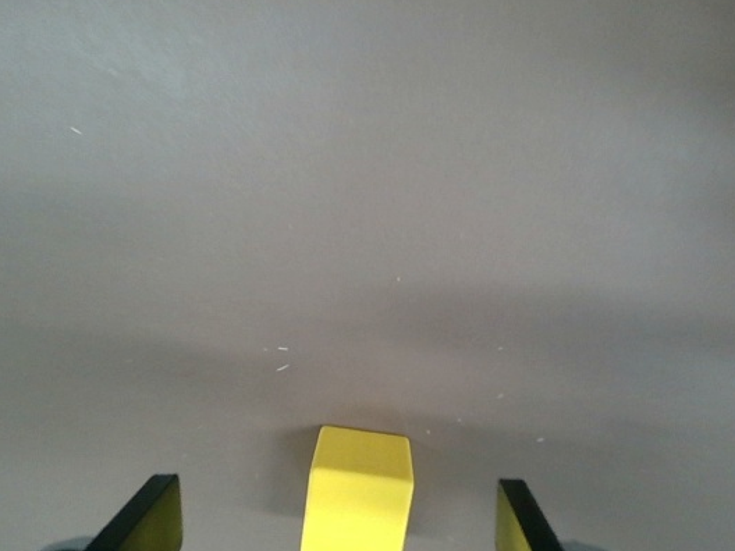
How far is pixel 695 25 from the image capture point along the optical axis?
0.253 metres

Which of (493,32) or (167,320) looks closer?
(493,32)

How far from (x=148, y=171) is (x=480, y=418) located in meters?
0.215

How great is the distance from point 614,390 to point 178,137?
0.261 m

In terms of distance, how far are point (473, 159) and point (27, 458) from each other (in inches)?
11.53

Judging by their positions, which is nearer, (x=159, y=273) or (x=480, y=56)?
(x=480, y=56)

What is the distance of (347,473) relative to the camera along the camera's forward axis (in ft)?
0.815

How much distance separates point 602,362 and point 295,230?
0.176 meters

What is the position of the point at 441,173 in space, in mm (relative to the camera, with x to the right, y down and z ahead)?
(37, -50, 268)

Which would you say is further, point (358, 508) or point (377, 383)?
point (377, 383)

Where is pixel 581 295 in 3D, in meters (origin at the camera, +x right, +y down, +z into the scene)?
(0.111, 0.011, 0.276)

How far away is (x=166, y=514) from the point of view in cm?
14.0

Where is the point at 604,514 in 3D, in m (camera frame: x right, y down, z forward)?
(0.135, 0.136, 0.297)

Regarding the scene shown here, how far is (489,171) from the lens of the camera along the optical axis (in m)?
0.267

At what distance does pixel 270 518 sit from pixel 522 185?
0.751 ft

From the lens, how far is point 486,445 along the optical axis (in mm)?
292

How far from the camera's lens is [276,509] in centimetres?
30.2

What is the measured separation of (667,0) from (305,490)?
0.309 metres

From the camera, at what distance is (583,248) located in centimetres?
27.2

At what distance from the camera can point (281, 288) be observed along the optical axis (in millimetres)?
280

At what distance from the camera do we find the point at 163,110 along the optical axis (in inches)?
10.48
